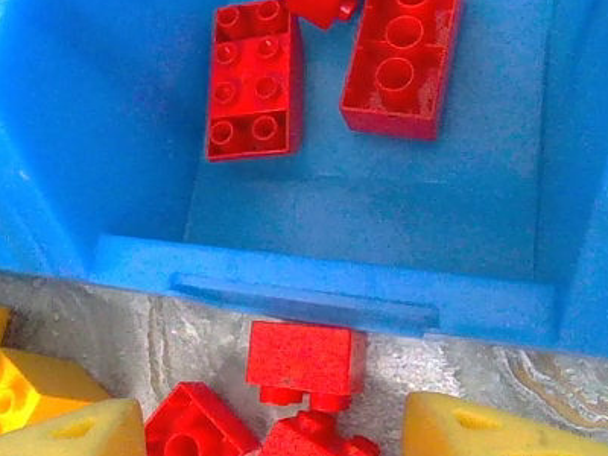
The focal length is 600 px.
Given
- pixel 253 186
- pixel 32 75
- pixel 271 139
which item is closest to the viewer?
pixel 32 75

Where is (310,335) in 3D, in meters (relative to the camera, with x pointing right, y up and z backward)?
(0.002, -0.032, -0.181)

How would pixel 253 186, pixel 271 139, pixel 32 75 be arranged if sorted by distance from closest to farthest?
pixel 32 75 < pixel 271 139 < pixel 253 186

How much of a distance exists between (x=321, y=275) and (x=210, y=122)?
8.5 cm

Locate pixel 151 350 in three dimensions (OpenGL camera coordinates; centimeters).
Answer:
(-5.9, -4.7, -22.7)

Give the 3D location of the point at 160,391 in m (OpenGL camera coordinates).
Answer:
(-0.054, -0.061, -0.222)

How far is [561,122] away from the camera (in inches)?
6.54

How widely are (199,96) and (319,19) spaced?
56 millimetres

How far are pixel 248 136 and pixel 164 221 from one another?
0.143 ft

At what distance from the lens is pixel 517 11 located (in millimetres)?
216

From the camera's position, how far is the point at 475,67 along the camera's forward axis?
0.708ft

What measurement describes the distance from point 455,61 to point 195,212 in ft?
0.370

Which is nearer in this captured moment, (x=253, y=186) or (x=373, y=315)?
(x=373, y=315)

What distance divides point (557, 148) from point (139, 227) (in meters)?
0.132

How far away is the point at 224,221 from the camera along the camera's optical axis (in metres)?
0.226

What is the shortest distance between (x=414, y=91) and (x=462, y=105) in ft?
0.081

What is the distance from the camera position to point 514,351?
19.5 centimetres

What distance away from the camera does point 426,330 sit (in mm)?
159

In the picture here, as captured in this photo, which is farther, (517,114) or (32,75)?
(517,114)

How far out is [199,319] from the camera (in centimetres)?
22.4

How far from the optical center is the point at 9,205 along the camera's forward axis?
0.522 feet

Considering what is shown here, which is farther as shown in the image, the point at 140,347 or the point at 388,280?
the point at 140,347

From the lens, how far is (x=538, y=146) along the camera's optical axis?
0.664ft
